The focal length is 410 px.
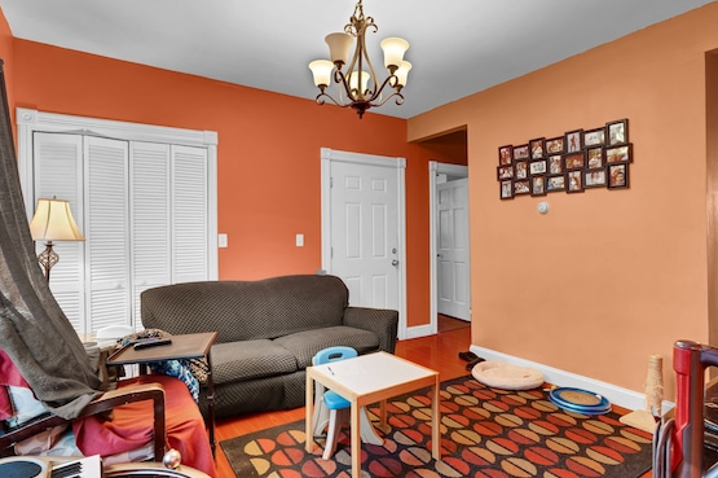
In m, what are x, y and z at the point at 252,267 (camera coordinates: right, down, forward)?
(-0.98, 0.26, 3.80)

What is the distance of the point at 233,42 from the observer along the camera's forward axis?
291cm

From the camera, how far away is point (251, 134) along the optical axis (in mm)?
3810

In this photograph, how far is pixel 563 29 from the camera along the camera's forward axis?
9.17ft

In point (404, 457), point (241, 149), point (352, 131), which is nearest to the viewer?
point (404, 457)

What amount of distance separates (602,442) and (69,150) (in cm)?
407

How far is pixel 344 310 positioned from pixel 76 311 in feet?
6.89

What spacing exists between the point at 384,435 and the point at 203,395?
114cm

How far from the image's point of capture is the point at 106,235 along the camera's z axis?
3.16 m

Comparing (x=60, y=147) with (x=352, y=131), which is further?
(x=352, y=131)

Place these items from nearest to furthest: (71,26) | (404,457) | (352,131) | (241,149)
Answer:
(404,457)
(71,26)
(241,149)
(352,131)

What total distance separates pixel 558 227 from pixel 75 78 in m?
3.91

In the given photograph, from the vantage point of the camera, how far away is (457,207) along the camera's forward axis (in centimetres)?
598

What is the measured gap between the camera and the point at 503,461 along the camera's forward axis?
2230mm

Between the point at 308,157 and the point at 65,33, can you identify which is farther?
the point at 308,157

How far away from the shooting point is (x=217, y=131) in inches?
143

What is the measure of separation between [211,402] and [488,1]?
2.81 meters

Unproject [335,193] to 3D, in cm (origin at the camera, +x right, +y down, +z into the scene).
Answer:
(-25, -48, 436)

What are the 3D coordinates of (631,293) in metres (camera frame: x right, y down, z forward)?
(1.92, 0.38, 2.92)

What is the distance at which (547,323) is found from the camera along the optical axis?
3433mm

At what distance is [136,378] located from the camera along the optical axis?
7.31 feet

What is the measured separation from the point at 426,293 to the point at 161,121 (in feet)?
11.1
